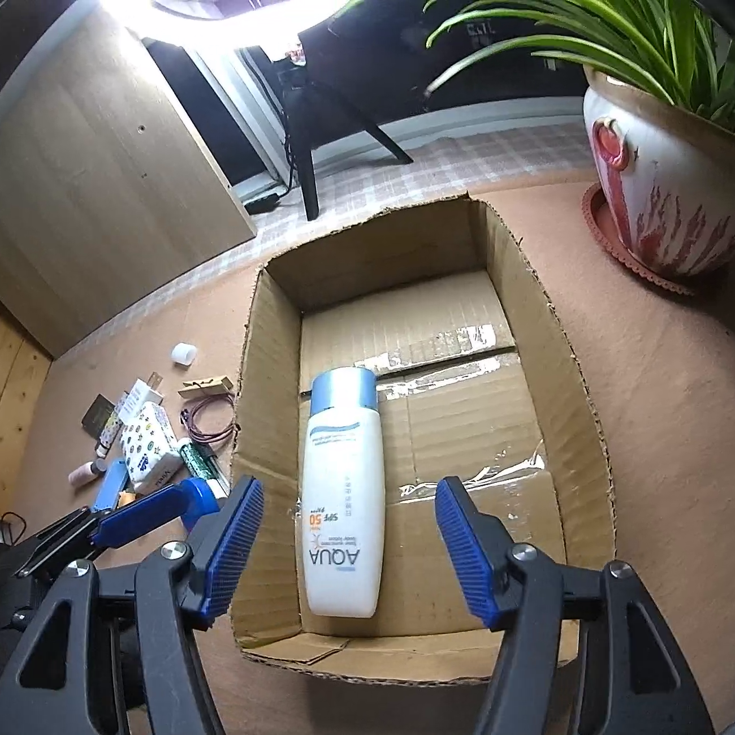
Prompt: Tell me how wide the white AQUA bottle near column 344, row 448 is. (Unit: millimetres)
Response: Approximately 44 mm.

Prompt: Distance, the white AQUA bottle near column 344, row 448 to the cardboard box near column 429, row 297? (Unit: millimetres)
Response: I get 131 mm.

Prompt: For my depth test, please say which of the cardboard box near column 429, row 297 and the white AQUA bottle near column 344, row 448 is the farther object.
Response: The cardboard box is deeper.

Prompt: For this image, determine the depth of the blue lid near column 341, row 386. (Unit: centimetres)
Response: 21 cm, roughly.

